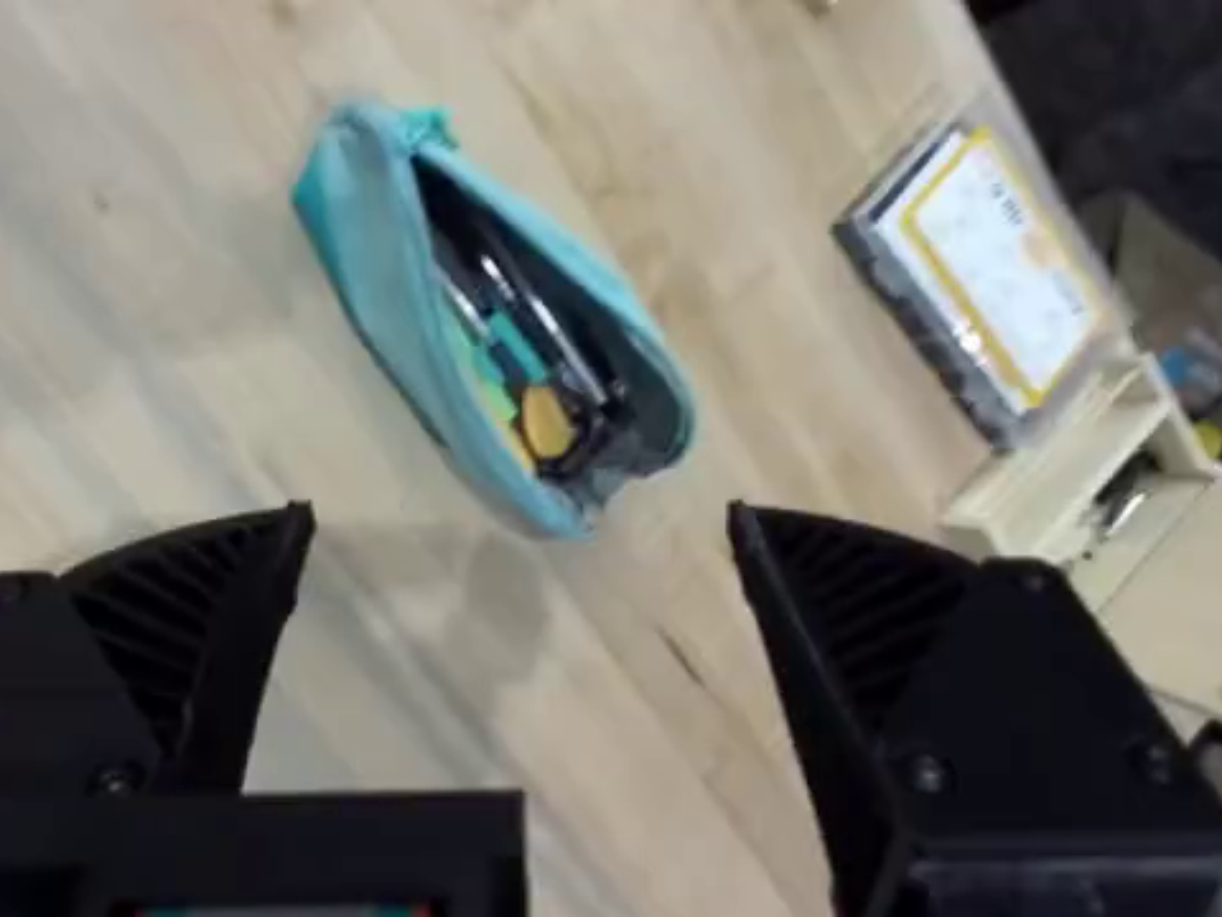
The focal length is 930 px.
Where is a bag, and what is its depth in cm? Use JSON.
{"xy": [385, 169], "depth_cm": 40.2}
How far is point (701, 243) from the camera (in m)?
0.546
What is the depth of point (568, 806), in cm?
52.3
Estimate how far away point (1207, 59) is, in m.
1.994
